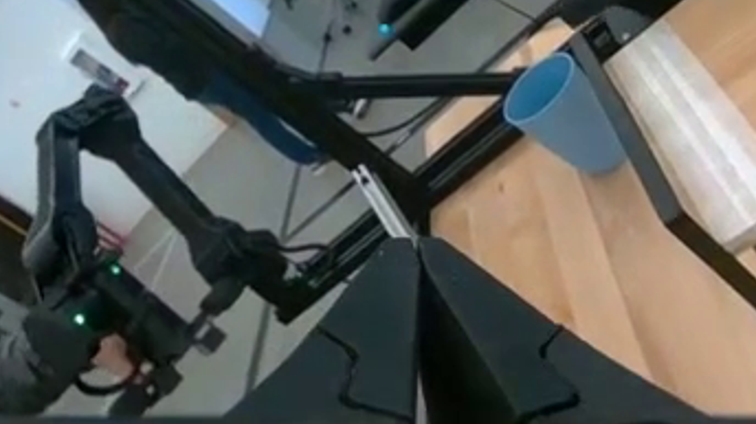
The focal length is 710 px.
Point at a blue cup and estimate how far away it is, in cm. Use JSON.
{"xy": [552, 108], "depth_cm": 60.0}
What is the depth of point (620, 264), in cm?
57.2
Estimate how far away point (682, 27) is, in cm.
44.6
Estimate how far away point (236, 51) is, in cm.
77.7
